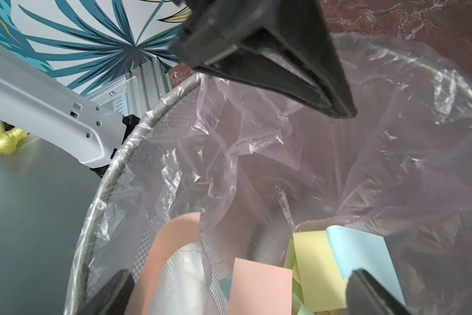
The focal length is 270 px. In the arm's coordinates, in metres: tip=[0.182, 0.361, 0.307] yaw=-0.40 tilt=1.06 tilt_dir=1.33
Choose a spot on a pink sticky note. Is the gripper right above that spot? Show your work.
Pink sticky note: at (260, 308)
Going straight down, the gripper lands at: (295, 302)
Gap right in the picture ≈ -0.025 m
Gap up in the picture ≈ -0.004 m
Picture right, in the arm's axes = (cos(yaw), sin(yaw)) = (cos(-0.40), sin(-0.40)) = (0.921, -0.389)
Picture up, in the arm's axes = (-sin(yaw), cos(yaw)) = (0.389, 0.921)
Move = gap right · picture right + gap up · picture up = -0.025 · (0.921, -0.389) + (-0.004) · (0.389, 0.921) = (-0.025, 0.006) m
Goal = tip + move = (0.182, 0.361) + (-0.025, 0.006) = (0.157, 0.367) m
Distance to move = √((-0.025)² + 0.006²) = 0.026 m
Lined up (within 0.02 m)? 0.026 ≥ 0.02, so no
